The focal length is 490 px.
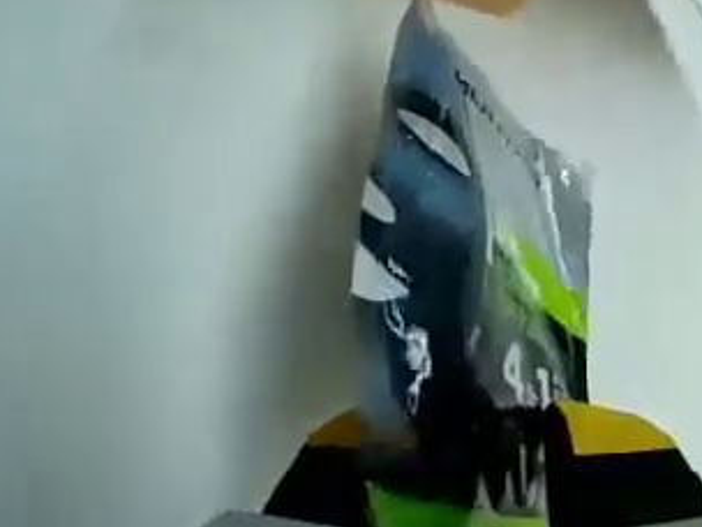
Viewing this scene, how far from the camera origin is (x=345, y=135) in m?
0.171

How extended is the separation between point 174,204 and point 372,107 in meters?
0.082

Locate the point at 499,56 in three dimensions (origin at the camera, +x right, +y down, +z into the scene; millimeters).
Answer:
(68, -97, 206)

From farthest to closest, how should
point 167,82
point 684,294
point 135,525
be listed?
point 684,294, point 167,82, point 135,525

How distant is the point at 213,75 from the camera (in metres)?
0.165

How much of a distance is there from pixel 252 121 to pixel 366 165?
0.043 metres

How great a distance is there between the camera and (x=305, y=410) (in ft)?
0.450

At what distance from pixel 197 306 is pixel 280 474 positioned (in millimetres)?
53

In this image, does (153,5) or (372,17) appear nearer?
(153,5)

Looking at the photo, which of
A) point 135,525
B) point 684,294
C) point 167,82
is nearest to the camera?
point 135,525

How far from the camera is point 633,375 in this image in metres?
0.164

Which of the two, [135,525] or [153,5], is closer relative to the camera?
[135,525]

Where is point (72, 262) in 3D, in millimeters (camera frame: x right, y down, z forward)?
(-87, 3, 133)

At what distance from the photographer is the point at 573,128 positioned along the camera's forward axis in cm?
20.1

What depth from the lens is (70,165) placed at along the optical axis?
142mm

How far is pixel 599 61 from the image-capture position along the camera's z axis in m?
0.228

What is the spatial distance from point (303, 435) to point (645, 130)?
22.3 centimetres

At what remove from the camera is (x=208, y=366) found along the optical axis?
0.444ft

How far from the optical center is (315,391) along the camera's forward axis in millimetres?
140

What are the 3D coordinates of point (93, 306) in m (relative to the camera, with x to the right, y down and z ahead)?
(-0.078, 0.015, 0.131)

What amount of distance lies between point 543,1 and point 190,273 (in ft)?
0.776

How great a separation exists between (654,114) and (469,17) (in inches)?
4.77
